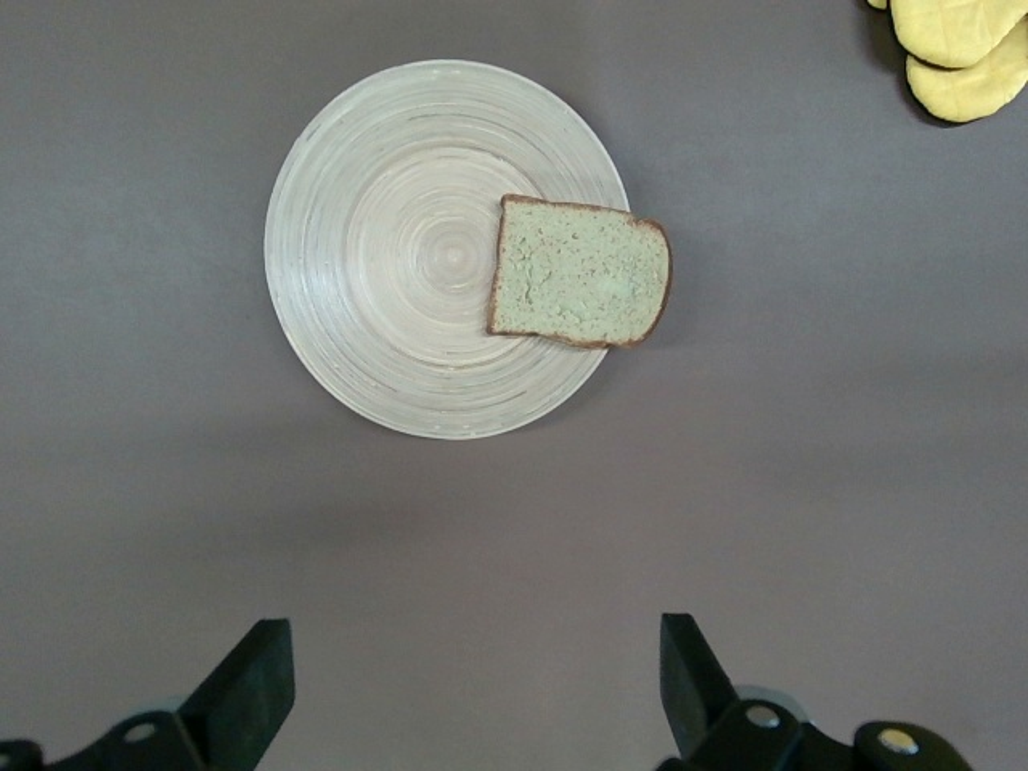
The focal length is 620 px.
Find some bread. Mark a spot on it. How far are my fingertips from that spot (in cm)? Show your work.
Where the fingertips would meet: at (479, 627), depth ~ 16.4 cm
Bread: at (583, 272), depth ~ 49.5 cm
Forward = object depth - fingertip depth = 49.5 - 16.4 = 33.1 cm
Right of the fingertips ~ 6.2 cm
Down from the fingertips ~ -15.8 cm
Total distance = sqrt(forward**2 + right**2 + down**2) = sqrt(33.1**2 + 6.2**2 + (-15.8)**2) = 37.2 cm
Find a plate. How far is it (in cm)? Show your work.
Location: (383, 209)
Edge pixels: (411, 433), (471, 63)
Size in pixels = sqrt((471 - 411)**2 + (433 - 63)**2) = 375 px
Actual size ~ 30.4 cm
Depth = focal length * actual size / size in pixels = 620 * 30.4 / 375 = 50.3 cm
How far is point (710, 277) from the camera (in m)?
0.545
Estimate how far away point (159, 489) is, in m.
0.577
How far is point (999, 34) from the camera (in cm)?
48.4
